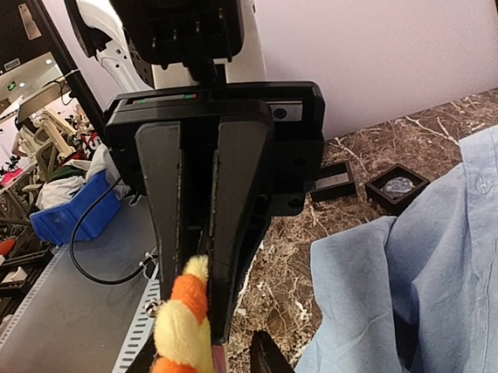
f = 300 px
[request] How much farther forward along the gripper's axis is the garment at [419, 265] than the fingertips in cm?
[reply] 7.5
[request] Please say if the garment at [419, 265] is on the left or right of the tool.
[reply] right
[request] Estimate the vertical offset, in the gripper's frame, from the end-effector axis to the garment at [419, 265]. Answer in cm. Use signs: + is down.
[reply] 3.8
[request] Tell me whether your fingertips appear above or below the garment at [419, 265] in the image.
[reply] below
